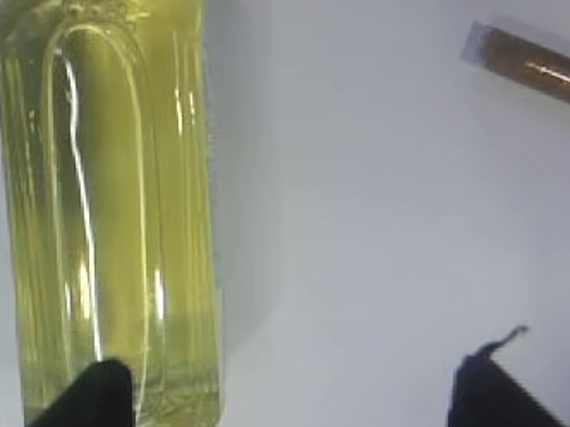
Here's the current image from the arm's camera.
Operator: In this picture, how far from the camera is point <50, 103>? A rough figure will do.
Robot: 0.24 m
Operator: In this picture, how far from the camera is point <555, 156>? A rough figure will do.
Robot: 0.31 m
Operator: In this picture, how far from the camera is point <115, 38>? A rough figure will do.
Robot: 0.23 m
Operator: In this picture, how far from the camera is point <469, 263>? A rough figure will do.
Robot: 0.31 m
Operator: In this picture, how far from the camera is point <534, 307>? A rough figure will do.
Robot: 0.31 m
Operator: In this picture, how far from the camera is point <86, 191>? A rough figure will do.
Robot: 0.24 m
